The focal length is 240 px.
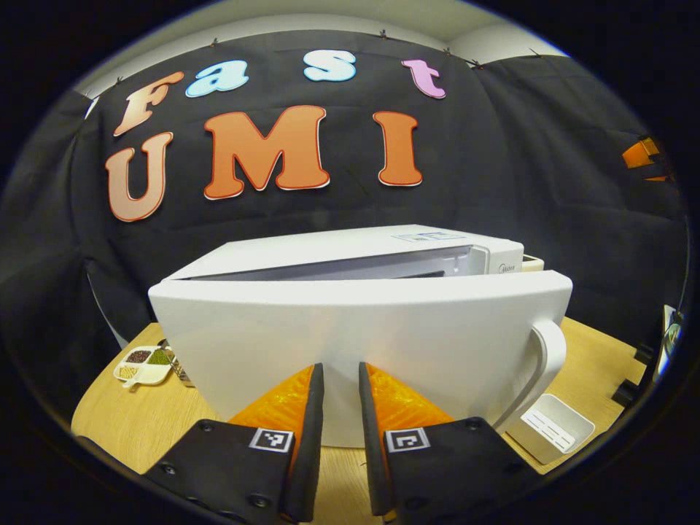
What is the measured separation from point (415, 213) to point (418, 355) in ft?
2.171

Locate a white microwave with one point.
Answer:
(338, 251)

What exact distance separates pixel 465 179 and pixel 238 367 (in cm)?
90.1

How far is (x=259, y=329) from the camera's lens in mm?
142

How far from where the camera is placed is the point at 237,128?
0.521 metres

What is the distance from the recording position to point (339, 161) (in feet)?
2.054

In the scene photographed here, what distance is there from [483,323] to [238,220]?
0.651m

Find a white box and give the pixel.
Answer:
(550, 426)

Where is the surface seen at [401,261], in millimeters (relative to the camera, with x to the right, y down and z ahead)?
(51, -1, 228)

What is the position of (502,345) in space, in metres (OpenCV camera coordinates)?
(0.117, 0.070, 0.140)

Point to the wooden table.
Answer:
[127, 423]

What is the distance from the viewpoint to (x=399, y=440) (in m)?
0.061

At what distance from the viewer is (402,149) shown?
67.0 centimetres

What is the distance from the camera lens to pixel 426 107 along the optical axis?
0.653 meters

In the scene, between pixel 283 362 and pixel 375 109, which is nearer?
pixel 283 362

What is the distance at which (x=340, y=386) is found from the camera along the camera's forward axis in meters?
0.154

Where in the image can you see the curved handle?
(551, 357)

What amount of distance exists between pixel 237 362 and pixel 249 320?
5.3 centimetres

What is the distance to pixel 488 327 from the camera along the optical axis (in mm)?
136

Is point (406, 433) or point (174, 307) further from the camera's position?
point (174, 307)

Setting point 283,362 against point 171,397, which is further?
point 171,397
